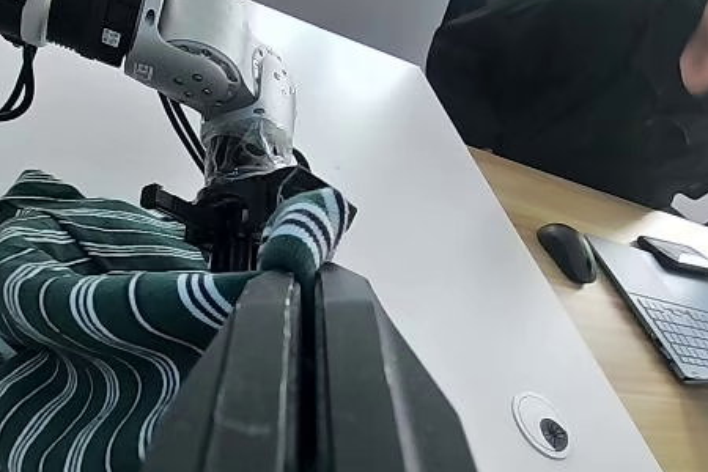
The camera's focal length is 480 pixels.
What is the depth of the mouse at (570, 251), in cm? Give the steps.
Actual size: about 10.2 cm
Edges: (548, 224), (594, 281)
Apparent size = sqrt((594 - 548)^2 + (281 - 224)^2) = 73 px
Depth = focal length * actual size / apparent size = 480 * 10.2 / 73 = 67.1 cm
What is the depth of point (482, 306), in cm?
53.7
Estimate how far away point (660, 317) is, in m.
0.674
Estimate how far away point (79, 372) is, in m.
0.241
